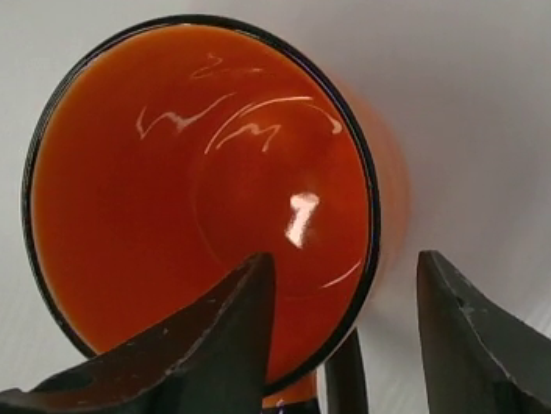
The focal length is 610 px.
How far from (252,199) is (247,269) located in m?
0.09

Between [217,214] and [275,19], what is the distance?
0.07 metres

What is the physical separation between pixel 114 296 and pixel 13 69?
5.12 inches

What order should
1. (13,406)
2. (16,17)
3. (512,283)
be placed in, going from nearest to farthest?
(13,406) < (512,283) < (16,17)

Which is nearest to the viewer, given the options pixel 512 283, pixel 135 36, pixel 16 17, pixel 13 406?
pixel 13 406

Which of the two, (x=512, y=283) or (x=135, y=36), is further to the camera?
(x=512, y=283)

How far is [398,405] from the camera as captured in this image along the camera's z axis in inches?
8.38

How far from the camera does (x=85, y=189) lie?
0.536 feet

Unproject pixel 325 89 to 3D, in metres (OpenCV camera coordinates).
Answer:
(0.011, -0.025, 0.128)

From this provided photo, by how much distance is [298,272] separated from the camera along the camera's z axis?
21.4cm

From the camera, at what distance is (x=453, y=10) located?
198 mm

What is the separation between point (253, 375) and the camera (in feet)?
0.38

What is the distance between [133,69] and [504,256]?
13.0cm

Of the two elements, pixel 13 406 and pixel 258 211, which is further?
pixel 258 211

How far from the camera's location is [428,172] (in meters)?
0.20

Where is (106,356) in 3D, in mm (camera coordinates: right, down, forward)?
(-23, 21, 91)

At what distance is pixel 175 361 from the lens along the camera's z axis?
0.09 meters

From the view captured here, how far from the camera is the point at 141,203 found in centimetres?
18.7

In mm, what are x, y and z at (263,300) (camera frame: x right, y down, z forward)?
(-2, 19, 126)

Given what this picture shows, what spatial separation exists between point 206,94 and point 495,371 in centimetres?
12.9

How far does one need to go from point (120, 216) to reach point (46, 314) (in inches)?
3.90

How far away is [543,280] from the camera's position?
19.4 cm

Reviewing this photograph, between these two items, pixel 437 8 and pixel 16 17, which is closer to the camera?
pixel 437 8
